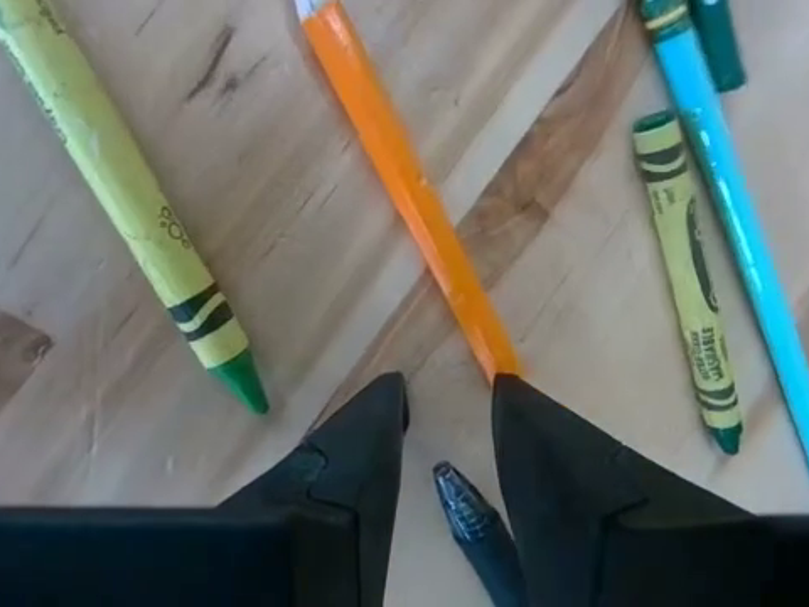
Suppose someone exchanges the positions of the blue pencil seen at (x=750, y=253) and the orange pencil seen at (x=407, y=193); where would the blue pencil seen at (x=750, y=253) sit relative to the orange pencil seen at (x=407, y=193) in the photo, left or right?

left

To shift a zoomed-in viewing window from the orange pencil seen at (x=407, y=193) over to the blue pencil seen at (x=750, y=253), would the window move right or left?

right

